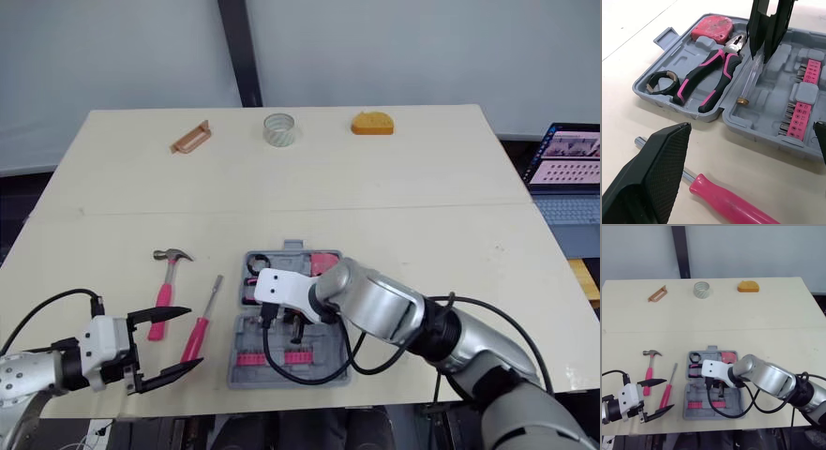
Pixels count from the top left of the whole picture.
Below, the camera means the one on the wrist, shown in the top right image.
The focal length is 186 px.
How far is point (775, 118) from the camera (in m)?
0.202
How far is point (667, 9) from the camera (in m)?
0.429
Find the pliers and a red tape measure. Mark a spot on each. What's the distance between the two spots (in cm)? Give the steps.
Pliers: at (721, 87), depth ~ 22.5 cm
Red tape measure: at (713, 28), depth ~ 30.4 cm
Offset in the image plane ~ 11.1 cm
Depth offset = 30.4 - 22.5 = 7.9 cm
Total distance = sqrt(offset in the image plane**2 + depth offset**2) = sqrt(11.1**2 + 7.9**2) = 13.6 cm
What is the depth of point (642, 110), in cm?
24.2
